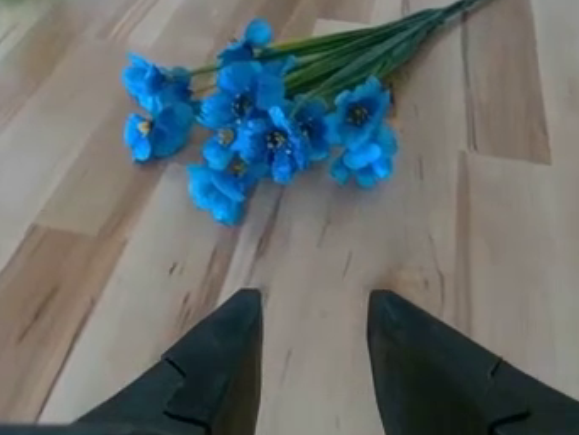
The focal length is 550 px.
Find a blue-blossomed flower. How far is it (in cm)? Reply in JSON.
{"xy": [363, 102], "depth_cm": 23.8}
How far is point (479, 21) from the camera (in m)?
0.339
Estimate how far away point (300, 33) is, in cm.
32.9
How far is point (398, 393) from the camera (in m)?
0.088
